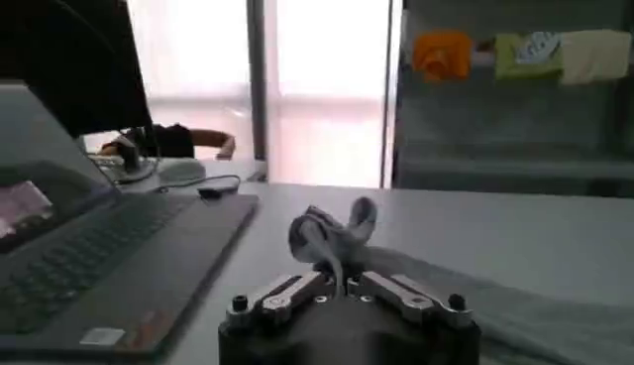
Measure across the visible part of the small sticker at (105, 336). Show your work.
Actual size ≈ 2.9 cm
Endpoints: (83, 336), (122, 336)
Size in the image = 122 − 83 = 39 px
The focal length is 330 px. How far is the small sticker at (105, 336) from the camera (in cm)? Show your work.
Depth = focal length × actual size ÷ size in the image = 330 × 2.9 ÷ 39 = 24.5 cm
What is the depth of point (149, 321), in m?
0.266
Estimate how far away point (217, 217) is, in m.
0.480
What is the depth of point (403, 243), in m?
0.427
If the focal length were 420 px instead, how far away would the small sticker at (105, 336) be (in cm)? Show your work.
Depth = focal length × actual size ÷ size in the image = 420 × 2.9 ÷ 39 = 31.2 cm
